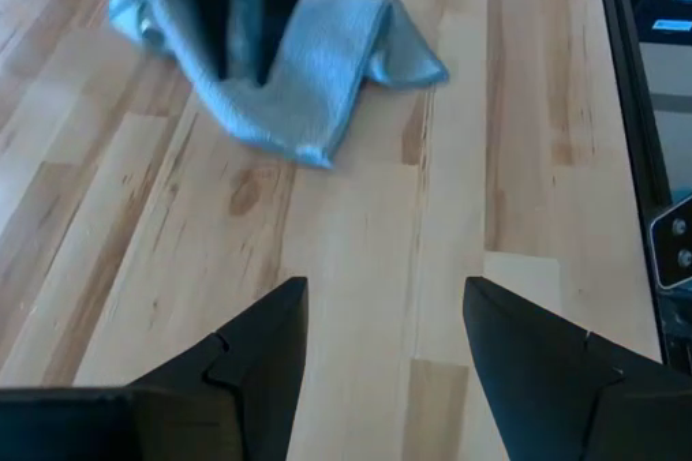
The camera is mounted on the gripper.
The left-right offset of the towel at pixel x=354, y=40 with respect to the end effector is 10 mm to the left.
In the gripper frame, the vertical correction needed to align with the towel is 69 mm up.
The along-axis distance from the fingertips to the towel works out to 223 mm.
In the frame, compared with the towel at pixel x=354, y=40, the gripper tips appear lower.
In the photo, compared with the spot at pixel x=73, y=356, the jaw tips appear higher.
